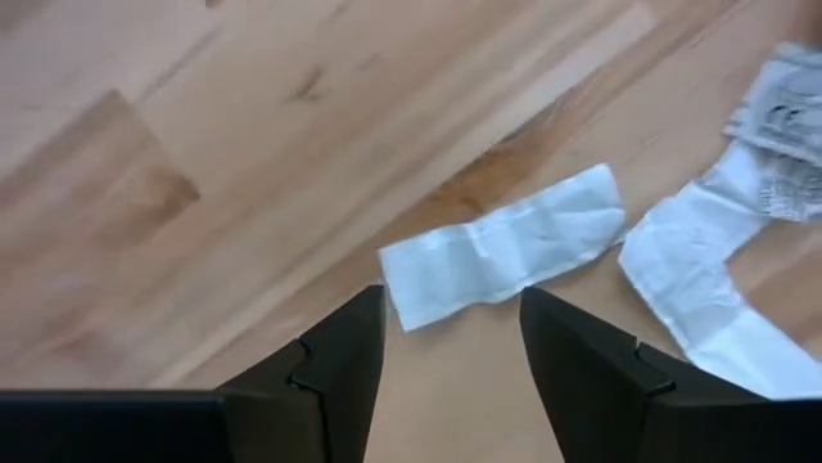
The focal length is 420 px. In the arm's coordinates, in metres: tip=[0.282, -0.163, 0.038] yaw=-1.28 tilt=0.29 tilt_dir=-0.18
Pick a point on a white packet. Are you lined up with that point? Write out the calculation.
White packet: at (504, 245)
Spot straight below the gripper: (432, 283)
Offset right in the image ≈ 0.024 m
Offset up in the image ≈ 0.013 m
Image right, in the arm's axes = (cos(yaw), sin(yaw)) = (cos(-1.28), sin(-1.28)) = (0.287, -0.958)
Image up, in the arm's axes = (-sin(yaw), cos(yaw)) = (0.958, 0.287)
Move = offset right × image right + offset up × image up = 0.024 × (0.287, -0.958) + 0.013 × (0.958, 0.287) = (0.019, -0.019) m
Goal = tip + move = (0.282, -0.163) + (0.019, -0.019) = (0.301, -0.182) m
Length of the move = √(0.019² + (-0.019)²) = 0.027 m
Lined up (within 0.02 m)? 0.027 ≥ 0.02, so no
